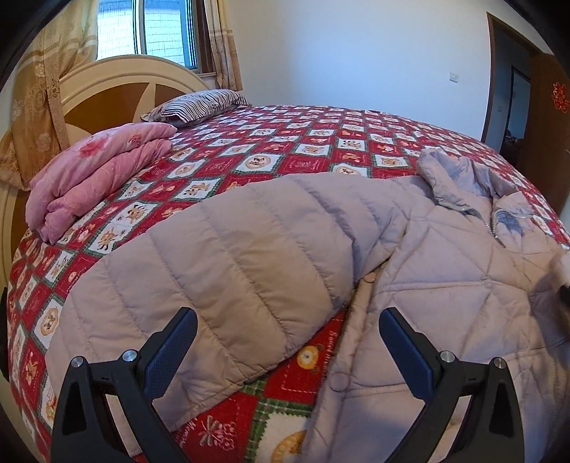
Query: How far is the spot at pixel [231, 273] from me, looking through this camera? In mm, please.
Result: 145mm
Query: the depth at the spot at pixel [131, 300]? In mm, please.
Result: 122mm
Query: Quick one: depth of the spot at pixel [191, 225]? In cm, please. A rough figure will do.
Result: 15cm
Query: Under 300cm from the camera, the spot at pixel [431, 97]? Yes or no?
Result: Yes
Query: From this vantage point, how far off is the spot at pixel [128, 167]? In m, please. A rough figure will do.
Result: 0.44m
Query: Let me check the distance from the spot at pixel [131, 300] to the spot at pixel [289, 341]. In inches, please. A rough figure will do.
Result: 5in
